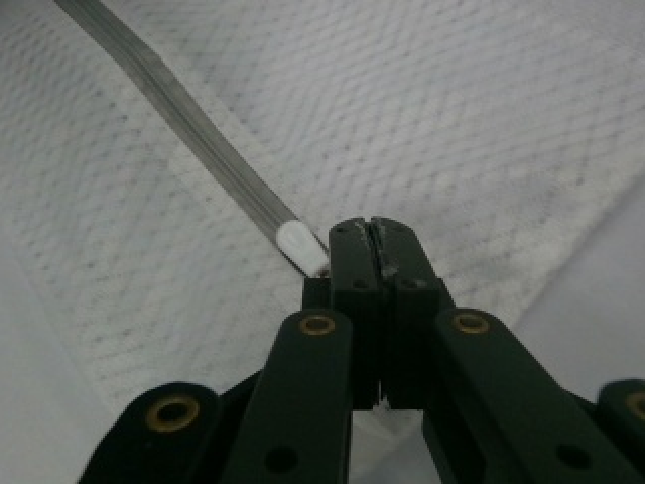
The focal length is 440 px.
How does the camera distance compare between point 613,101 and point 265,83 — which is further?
point 265,83

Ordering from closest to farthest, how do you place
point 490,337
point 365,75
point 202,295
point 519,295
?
point 490,337
point 519,295
point 202,295
point 365,75

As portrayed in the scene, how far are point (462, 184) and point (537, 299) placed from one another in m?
0.040

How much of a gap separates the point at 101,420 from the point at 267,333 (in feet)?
0.229

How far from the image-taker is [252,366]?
0.366ft

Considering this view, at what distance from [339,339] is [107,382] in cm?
9.5

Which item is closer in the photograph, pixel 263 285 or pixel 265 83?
pixel 263 285

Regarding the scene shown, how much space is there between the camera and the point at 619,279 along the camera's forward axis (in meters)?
0.111

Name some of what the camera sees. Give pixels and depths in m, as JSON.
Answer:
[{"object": "white slider", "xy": [295, 240], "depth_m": 0.127}]

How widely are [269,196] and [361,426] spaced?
7.8cm

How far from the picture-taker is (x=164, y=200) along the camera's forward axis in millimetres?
151

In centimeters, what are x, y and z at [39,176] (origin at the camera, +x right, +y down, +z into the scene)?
(-10.7, -2.5, 16.9)

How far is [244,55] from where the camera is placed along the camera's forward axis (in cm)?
17.7

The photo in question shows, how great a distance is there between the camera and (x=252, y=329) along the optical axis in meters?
0.117

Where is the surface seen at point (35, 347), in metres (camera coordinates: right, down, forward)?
(-0.102, 0.038, 0.160)

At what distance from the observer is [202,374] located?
0.387 ft

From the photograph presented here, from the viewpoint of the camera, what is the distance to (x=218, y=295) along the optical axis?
5.41 inches

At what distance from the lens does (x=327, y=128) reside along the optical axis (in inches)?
6.05
